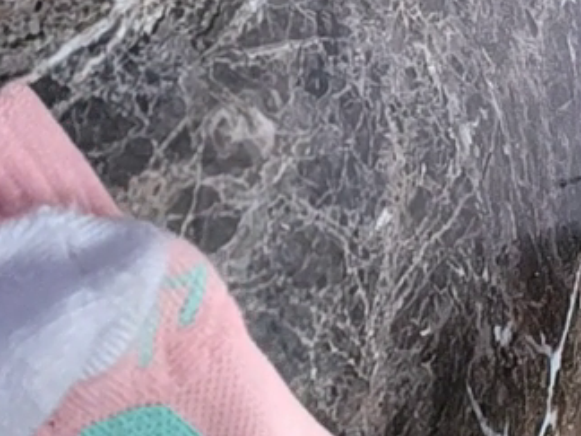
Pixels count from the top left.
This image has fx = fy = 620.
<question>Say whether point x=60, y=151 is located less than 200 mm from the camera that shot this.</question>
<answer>Yes</answer>
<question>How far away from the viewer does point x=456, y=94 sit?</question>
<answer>Roughly 227 mm</answer>
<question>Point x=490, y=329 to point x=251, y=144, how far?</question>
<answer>Roughly 135 mm</answer>
